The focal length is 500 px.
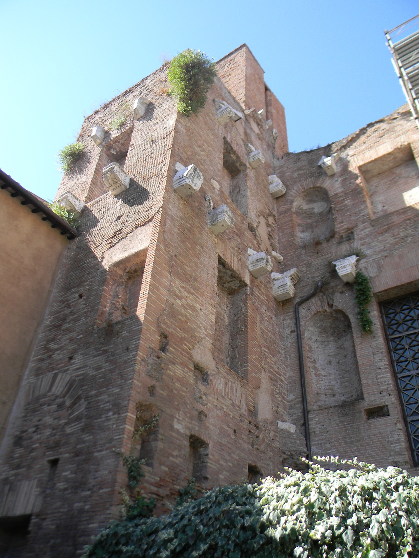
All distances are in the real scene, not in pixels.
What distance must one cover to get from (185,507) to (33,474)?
6.20ft

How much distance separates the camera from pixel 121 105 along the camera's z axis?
10148 mm

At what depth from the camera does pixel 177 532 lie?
14.3 ft

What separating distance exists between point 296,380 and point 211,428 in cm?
274

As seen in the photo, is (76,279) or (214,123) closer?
(76,279)

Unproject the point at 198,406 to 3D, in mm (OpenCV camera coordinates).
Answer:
(-140, 1561, 6117)

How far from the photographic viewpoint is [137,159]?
820 centimetres

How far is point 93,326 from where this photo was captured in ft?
20.9

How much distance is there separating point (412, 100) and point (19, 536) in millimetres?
9465

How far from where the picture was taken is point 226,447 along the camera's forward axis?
20.7ft

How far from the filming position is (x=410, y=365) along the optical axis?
781 cm

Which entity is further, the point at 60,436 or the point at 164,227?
the point at 164,227

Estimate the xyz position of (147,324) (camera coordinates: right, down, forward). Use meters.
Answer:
(-0.72, 0.53, 5.86)

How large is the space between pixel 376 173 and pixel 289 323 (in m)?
3.78

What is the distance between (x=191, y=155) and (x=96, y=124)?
3124 millimetres

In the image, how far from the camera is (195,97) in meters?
8.83

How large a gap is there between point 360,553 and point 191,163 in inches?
242

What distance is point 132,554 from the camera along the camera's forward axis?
4250 millimetres

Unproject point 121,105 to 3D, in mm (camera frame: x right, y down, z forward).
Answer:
(-1774, -3504, 10125)

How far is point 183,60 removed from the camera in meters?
9.05

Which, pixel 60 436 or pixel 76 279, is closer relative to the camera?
pixel 60 436

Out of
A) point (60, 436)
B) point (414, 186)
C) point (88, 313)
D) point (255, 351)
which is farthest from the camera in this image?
point (414, 186)

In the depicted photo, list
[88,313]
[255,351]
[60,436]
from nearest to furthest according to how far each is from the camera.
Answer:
[60,436]
[88,313]
[255,351]
